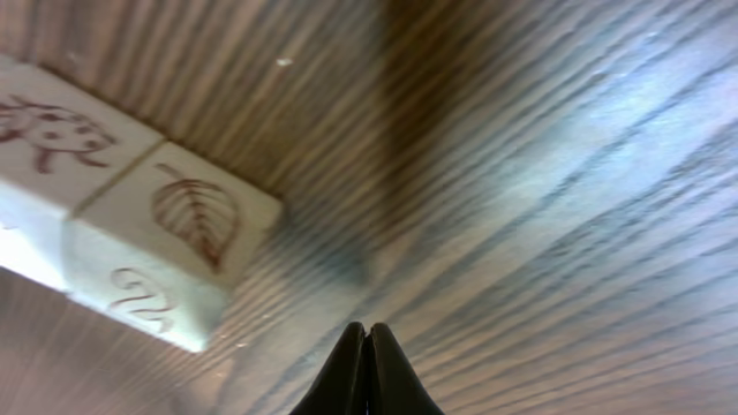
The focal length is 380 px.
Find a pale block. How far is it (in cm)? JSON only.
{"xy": [165, 236], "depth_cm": 7.2}
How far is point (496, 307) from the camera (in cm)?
10.0
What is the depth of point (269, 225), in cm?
8.6
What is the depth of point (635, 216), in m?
0.076
